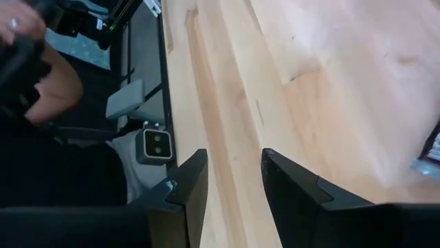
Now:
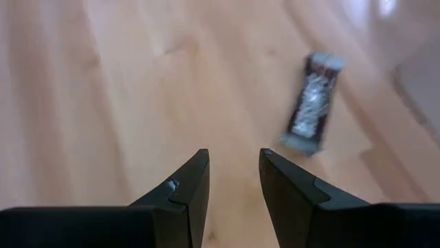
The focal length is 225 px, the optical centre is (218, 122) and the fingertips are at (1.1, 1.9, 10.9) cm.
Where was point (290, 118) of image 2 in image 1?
[425, 141]
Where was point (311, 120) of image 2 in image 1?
out of view
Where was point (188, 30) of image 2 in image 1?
[310, 59]
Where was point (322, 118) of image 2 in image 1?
out of view
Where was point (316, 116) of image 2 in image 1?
out of view
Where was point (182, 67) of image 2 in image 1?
[305, 91]
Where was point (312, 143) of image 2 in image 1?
out of view
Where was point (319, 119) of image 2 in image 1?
out of view
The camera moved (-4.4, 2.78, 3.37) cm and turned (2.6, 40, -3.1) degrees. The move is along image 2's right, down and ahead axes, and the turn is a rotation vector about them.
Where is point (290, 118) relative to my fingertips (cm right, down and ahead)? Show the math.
Same point in image 1: (425, 141)
Lens distortion: small
With the camera's turn undone = (425, 141) rotated by (-2.6, -40, 3.1) degrees = (228, 150)
Parallax in x = 228 − 290 = -62 px
Pixels from centre = 228 − 218 = 10 px
Depth = (focal length × move right − pixels from centre × move ahead) / parallax = (225 × (-4.4) − 10 × 3.37) / (-62) = (-990 − 33.7) / (-62) = -1023.7 / (-62) = 16.5 cm
Right of the camera = (x − centre x) × depth / focal length = (290 − 218) × 16.5 / 225 = 5.3 cm
Down from the camera = (y − centre y) × depth / focal length = (118 − 122) × 16.5 / 225 = -0.3 cm
Offset = (right, down, depth) − fingertips = (5.3, -0.3, 16.5) − (1.1, 1.9, 10.9) = (4.2, -2.2, 5.6) cm
Is that point where the fingertips would close? no
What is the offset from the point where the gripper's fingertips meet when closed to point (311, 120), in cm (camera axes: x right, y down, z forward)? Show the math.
Same point in image 1: out of view, so can't triangulate
Depth ≈ 16.0 cm
Right of the camera = (x − centre x) × depth / focal length = (311 − 218) × 16.0 / 225 = 6.6 cm
Down from the camera = (y − centre y) × depth / focal length = (120 − 122) × 16.0 / 225 = -0.1 cm
Offset = (right, down, depth) − fingertips = (6.6, -0.1, 16.0) − (1.1, 1.9, 10.9) = (5.5, -2.0, 5.1) cm
Is that point where the fingertips would close? no
